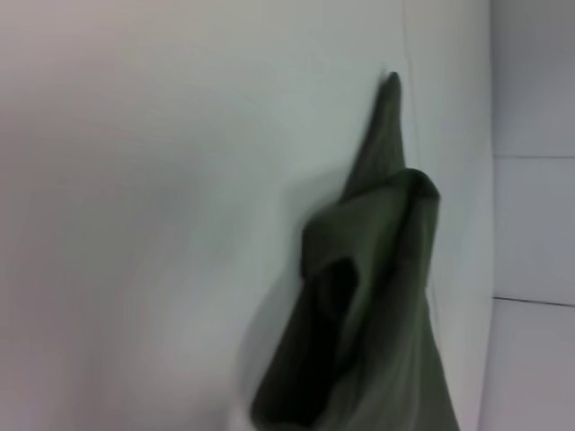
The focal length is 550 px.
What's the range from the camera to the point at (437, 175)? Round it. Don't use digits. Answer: fifty-three centimetres
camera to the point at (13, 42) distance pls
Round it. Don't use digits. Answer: eleven centimetres
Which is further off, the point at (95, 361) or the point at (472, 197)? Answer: the point at (472, 197)
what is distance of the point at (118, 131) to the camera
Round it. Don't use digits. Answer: thirteen centimetres
